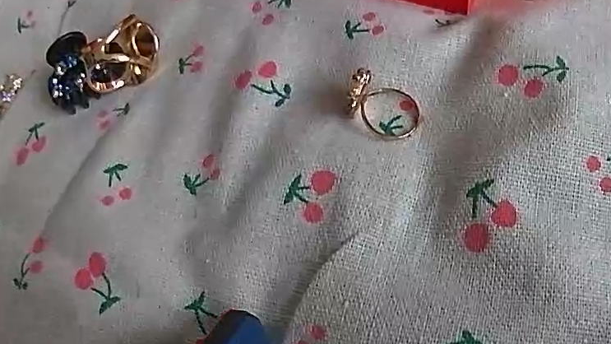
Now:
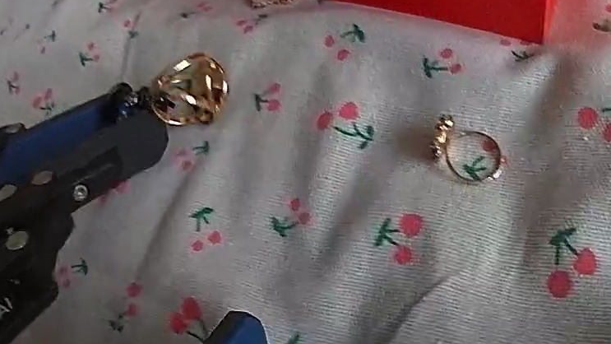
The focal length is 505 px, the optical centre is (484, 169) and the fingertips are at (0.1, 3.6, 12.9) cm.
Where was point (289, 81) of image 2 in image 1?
[214, 44]
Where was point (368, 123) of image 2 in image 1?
[286, 81]
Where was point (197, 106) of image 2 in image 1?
[125, 62]
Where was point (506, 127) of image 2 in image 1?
[425, 87]
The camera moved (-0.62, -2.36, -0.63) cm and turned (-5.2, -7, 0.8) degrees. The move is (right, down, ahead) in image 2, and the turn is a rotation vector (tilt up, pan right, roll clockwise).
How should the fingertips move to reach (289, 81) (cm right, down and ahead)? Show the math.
Same point in image 1: (214, 44)
Lens distortion: too large to triangulate
Depth ≈ 15.6 cm
Right of the camera ≈ -6.4 cm
Down from the camera ≈ -2.9 cm
From the fingertips = (right, down, depth) − fingertips = (-6.4, -2.9, 15.6) − (0.1, 3.6, 12.9) = (-6.5, -6.5, 2.7) cm
Between the fingers? no
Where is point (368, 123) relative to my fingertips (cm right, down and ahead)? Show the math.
Same point in image 1: (286, 81)
Lens distortion: large, but it has little effect on this depth
Without the rotation = (286, 81) rotated by (5.2, 7, -0.8) degrees = (350, 40)
Disparity in y = 40 − 123 = -83 px
Pixels from centre = 40 − 169 = -129 px
Depth = (focal length × move down − pixels from centre × move ahead) / disparity = (505 × (-2.36) − (-129) × (-0.63)) / (-83) = (-1191.8 − 81.27) / (-83) = -1273.07 / (-83) = 15.3 cm
Right of the camera = (x − centre x) × depth / focal length = (368 − 484) × 15.3 / 505 = -3.5 cm
Down from the camera = (y − centre y) × depth / focal length = (123 − 169) × 15.3 / 505 = -1.4 cm
From the fingertips = (right, down, depth) − fingertips = (-3.5, -1.4, 15.3) − (0.1, 3.6, 12.9) = (-3.6, -5.0, 2.4) cm
Between the fingers? no
